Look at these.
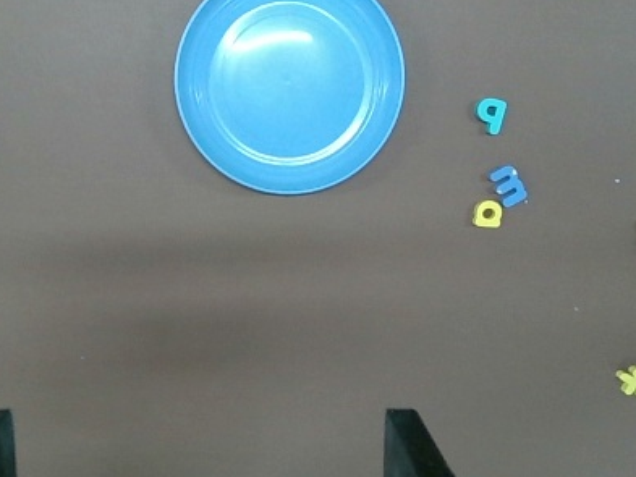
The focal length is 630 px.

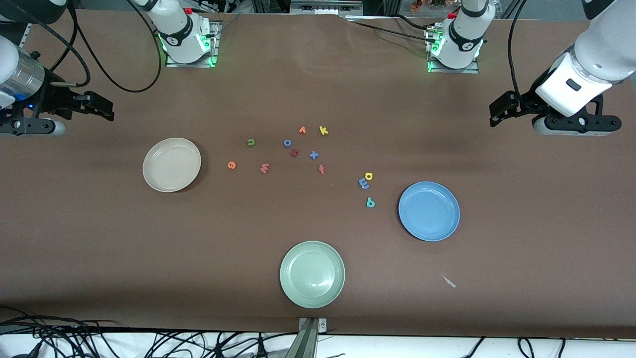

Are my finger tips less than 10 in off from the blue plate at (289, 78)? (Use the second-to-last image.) No.
